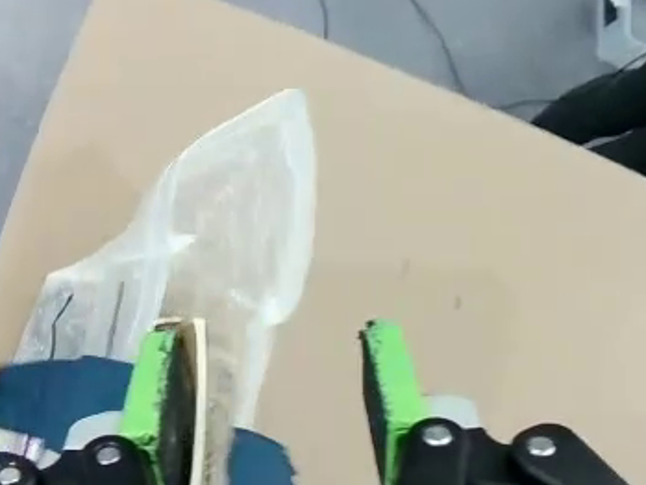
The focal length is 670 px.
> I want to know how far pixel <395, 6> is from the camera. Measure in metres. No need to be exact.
Roughly 1.7m
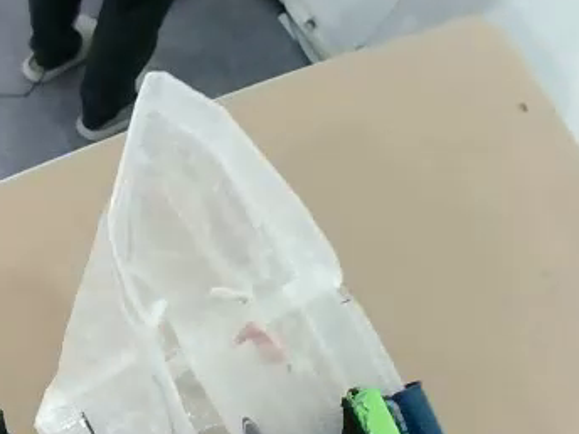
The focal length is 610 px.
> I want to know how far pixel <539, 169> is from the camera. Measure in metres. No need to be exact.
Roughly 0.7m
